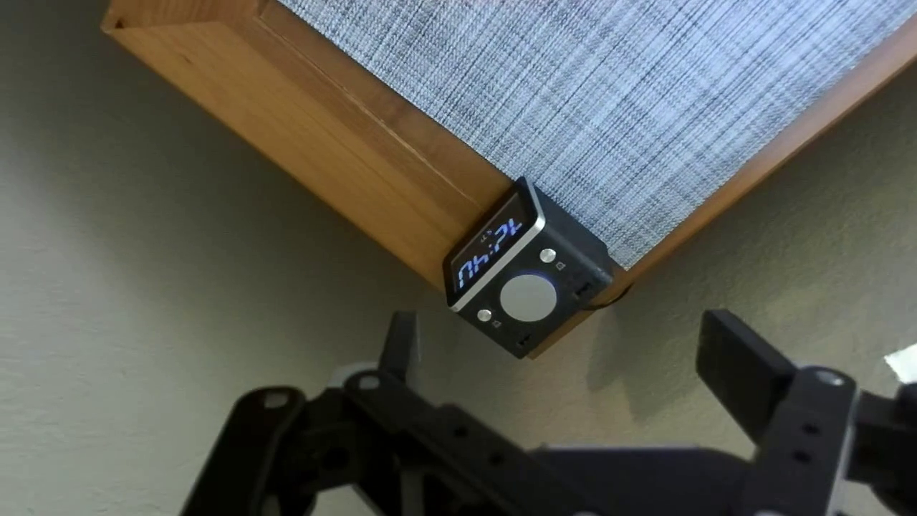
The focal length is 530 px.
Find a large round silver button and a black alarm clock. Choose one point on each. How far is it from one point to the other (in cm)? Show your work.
Large round silver button: pixel (526, 294), depth ≈ 35.8 cm
Black alarm clock: pixel (530, 266), depth ≈ 35.2 cm
Offset across the image ≈ 2.0 cm
Depth offset = 35.8 - 35.2 = 0.6 cm
Straight-line distance = √(offset across the image² + depth offset²) = √(2.0² + 0.6²) = 2.1 cm
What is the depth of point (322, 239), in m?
0.77
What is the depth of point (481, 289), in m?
0.36
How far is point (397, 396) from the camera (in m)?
0.11
